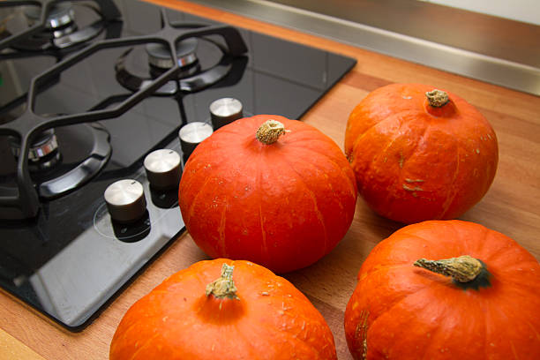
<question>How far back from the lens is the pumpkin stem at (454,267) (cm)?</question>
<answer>56.8 cm</answer>
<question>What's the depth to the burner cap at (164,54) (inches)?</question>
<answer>37.5 in</answer>
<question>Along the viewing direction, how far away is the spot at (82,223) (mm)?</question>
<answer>750 mm</answer>
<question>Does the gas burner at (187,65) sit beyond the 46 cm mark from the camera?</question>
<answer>yes</answer>
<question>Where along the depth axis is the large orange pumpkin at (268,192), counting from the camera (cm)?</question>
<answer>65.2 cm</answer>
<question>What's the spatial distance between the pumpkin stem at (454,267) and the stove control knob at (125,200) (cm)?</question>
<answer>33.5 cm</answer>
